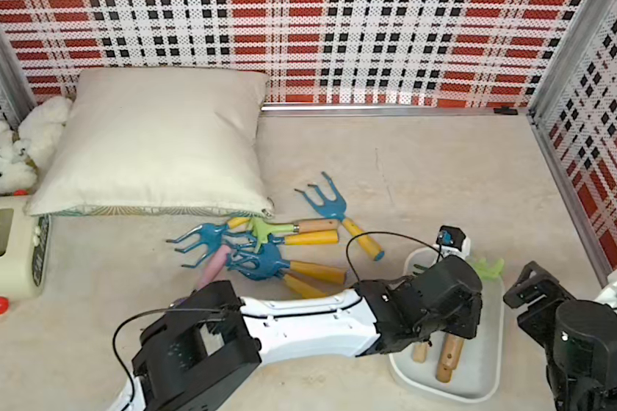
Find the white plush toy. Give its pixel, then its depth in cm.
(11, 155), 105.3 cm
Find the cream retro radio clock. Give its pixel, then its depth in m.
(5, 249), 0.899 m
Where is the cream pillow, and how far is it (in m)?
(158, 141), 1.020 m
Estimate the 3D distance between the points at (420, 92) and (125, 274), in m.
0.776
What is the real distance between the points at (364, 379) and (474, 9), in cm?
74.7
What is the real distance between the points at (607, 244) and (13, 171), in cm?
117.5
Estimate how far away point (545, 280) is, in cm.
64.8
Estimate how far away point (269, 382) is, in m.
0.860
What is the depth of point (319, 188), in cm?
110.3
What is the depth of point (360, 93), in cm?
128.5
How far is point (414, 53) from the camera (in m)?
1.183
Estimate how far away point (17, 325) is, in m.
0.925
